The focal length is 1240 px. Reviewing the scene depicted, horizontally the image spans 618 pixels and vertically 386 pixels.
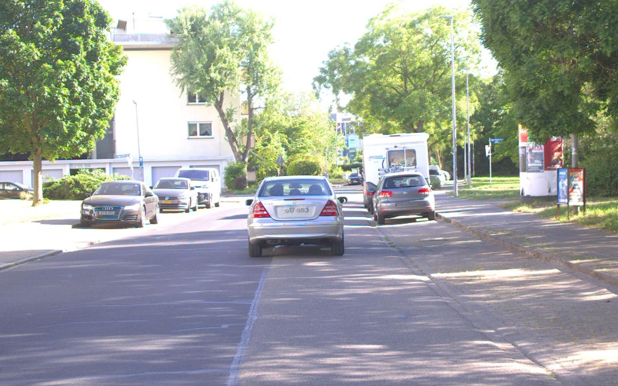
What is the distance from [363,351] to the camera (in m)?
10.8

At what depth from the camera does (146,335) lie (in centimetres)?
1208

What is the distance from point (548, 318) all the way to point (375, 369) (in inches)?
144

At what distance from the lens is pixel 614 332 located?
1172 centimetres

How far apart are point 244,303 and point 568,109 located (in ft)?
33.8

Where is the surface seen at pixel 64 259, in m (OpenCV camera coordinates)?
(-4.64, 1.26, 23.60)

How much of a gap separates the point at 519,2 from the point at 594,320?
10.7 metres

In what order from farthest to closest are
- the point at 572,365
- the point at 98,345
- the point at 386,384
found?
the point at 98,345, the point at 572,365, the point at 386,384

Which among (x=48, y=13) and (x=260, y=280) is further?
(x=48, y=13)

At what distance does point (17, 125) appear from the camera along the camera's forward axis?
5614 cm

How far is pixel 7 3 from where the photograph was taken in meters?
50.5

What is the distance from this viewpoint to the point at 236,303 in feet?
48.1

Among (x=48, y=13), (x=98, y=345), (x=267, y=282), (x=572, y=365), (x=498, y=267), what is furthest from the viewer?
(x=48, y=13)

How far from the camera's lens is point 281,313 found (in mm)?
13487

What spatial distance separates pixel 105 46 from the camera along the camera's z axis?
52.2 m

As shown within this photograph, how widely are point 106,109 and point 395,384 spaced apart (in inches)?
1760

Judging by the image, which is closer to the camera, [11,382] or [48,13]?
[11,382]

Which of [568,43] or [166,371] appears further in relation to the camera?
[568,43]

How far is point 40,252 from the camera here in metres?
25.8

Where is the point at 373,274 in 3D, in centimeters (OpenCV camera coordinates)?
(96, 120, 1849)

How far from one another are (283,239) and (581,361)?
11.0 m

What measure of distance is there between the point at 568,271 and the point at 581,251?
2.68 meters

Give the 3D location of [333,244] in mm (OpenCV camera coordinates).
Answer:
(429, 885, 21503)
